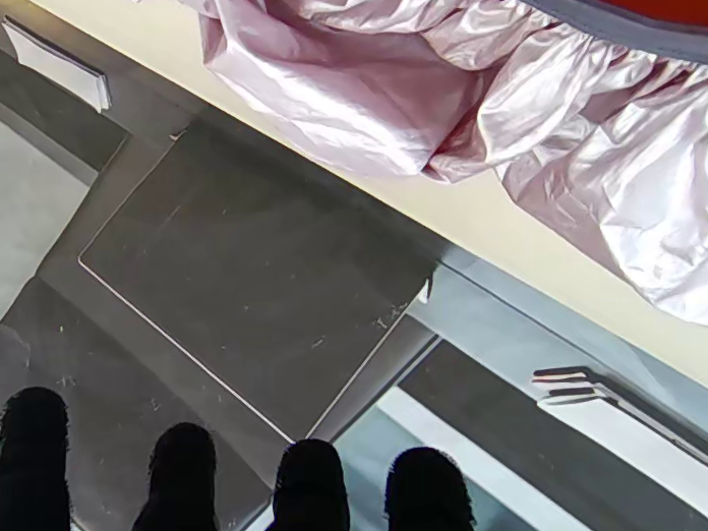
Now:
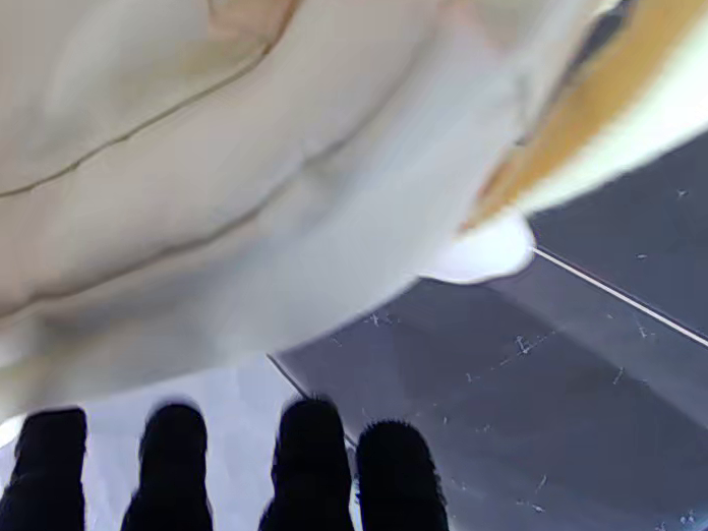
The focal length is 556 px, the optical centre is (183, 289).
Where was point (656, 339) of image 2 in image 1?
[230, 401]
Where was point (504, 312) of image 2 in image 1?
[148, 379]
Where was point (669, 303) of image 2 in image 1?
[238, 378]
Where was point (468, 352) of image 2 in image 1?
[124, 408]
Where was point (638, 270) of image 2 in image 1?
[224, 354]
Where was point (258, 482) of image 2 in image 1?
out of view
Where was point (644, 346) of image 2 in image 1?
[223, 406]
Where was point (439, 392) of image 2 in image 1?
[103, 438]
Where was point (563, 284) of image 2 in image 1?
[183, 360]
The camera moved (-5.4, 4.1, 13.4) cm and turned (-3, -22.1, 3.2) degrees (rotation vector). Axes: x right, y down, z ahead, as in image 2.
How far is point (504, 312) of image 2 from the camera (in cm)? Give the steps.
In image 1: (148, 379)
Lens distortion: small
With the camera's turn undone = (148, 379) rotated by (3, 22.1, -3.2) degrees = (373, 349)
Shift in x = 373 - 504 = -131 px
Pixels from centre = 373 - 183 = 190 px
Depth = (focal length * move right - pixels from centre * move ahead) / shift = (556 * (-5.4) - 190 * 13.4) / (-131) = (-3002.4 - 2546) / (-131) = -5548.4 / (-131) = 42.4 cm
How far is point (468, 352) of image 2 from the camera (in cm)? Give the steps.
In image 1: (124, 408)
Lens distortion: small
With the camera's turn undone = (124, 408) rotated by (3, 22.1, -3.2) degrees = (349, 378)
Shift in x = 349 - 468 = -119 px
Pixels from centre = 349 - 183 = 166 px
Depth = (focal length * move right - pixels from centre * move ahead) / shift = (556 * (-5.4) - 166 * 13.4) / (-119) = (-3002.4 - 2224.4) / (-119) = -5226.8 / (-119) = 43.9 cm
